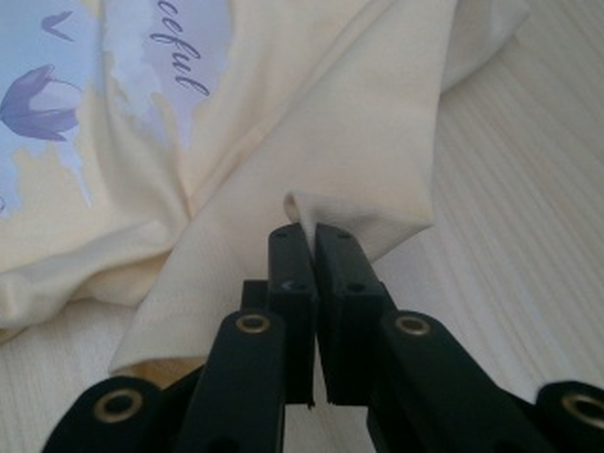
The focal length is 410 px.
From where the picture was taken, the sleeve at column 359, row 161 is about 13.7 cm away.
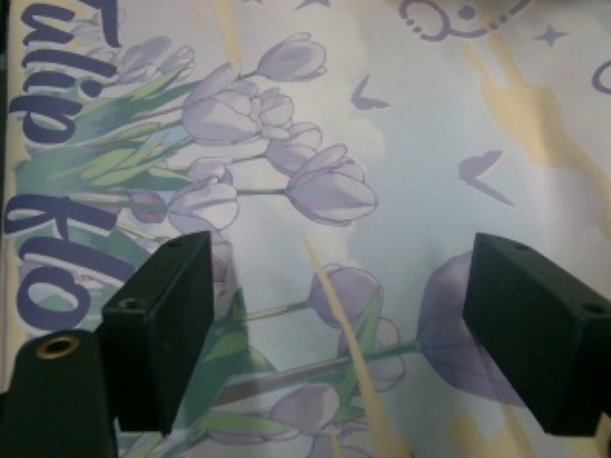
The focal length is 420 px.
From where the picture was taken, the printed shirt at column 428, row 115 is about 12.7 cm away.
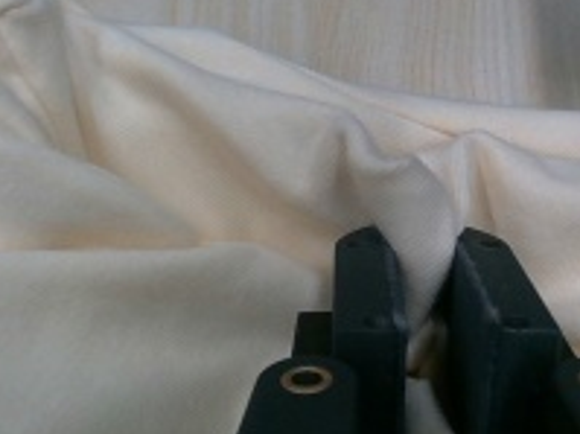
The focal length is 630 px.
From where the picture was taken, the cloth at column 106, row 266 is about 8.9 cm away.
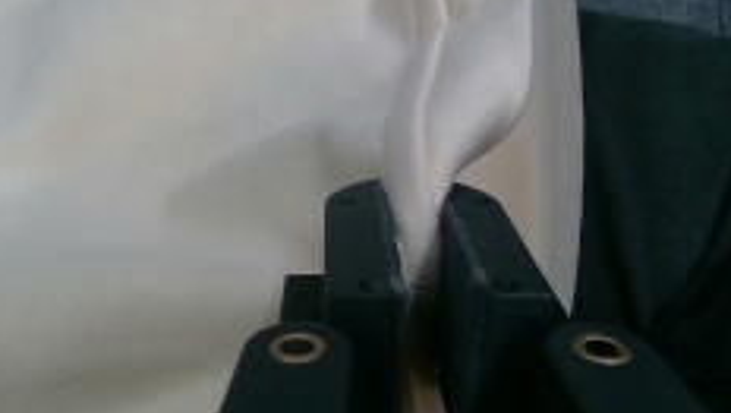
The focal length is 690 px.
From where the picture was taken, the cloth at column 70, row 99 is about 15.7 cm away.
